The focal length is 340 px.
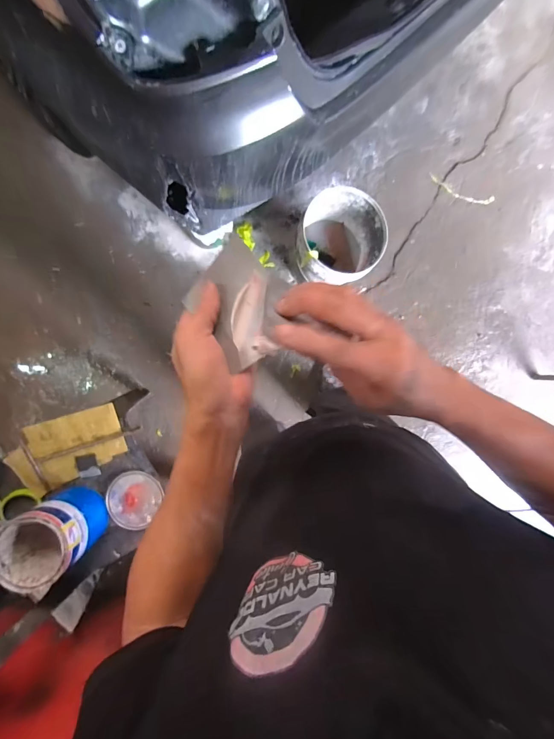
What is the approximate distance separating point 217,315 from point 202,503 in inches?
7.25

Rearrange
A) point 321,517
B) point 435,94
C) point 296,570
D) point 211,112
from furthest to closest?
point 435,94
point 211,112
point 321,517
point 296,570

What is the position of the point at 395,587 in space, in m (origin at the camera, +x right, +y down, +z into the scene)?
(0.073, 0.134, 0.208)

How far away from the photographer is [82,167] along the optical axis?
1300mm

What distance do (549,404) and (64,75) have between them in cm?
189.1

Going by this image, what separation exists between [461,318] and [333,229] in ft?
2.145

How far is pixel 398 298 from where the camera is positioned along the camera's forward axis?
1.425 meters

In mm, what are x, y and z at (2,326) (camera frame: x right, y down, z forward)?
(-1026, -160, 1263)

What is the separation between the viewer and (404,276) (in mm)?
1417

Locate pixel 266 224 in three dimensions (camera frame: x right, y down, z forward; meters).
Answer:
(-0.041, -0.592, 1.376)

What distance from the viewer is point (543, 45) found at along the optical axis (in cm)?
143.9

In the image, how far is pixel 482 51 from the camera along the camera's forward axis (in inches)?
55.06

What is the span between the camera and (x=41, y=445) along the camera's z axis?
0.881 meters

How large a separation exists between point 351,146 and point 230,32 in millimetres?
942

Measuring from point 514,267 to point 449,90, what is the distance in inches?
31.32

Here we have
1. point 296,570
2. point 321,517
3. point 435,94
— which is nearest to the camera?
point 296,570

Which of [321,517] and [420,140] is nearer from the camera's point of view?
[321,517]

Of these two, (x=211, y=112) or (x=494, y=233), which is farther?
(x=494, y=233)

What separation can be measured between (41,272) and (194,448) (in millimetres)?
1356

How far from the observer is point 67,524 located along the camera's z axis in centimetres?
74.6

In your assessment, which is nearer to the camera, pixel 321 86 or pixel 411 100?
pixel 321 86

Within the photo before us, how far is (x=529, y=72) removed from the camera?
1463 millimetres

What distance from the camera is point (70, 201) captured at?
4.406 ft
